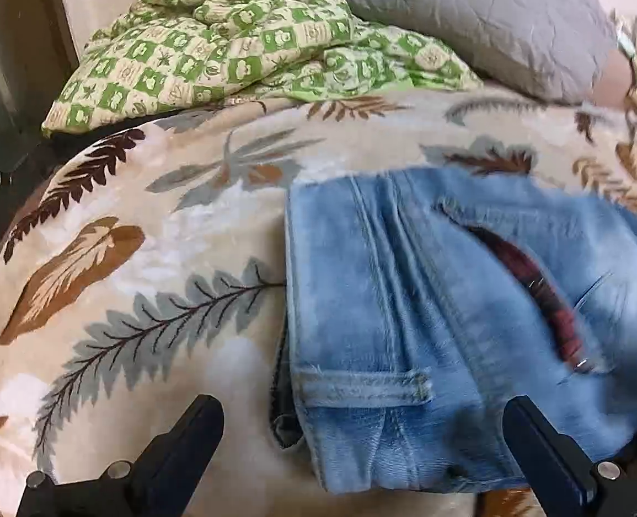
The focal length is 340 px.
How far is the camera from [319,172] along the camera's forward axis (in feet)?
0.98

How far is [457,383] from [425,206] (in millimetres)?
92

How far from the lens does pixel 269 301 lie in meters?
0.20

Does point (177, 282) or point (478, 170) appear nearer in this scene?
point (177, 282)

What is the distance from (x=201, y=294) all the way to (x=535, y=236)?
20.5cm

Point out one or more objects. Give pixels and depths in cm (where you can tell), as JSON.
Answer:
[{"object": "green checked quilt", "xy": [229, 44], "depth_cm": 38.4}, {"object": "grey pillow", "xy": [474, 6]}, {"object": "leaf blanket", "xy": [141, 265], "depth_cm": 23.3}]

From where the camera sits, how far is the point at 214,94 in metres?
0.40

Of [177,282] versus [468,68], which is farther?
[468,68]

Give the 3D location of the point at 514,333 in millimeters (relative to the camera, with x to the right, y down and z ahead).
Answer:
(78, 28, 116)

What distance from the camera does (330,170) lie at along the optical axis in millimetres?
302

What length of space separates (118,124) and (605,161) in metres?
0.67

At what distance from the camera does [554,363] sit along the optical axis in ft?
0.37

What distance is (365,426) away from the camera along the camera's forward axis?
101mm

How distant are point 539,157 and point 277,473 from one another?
1.321ft

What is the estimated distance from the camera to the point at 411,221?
0.515 ft

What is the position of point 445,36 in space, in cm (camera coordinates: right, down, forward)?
(19.0, -37.3, 44.0)

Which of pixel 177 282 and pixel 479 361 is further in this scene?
pixel 177 282

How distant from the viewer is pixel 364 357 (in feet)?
0.37
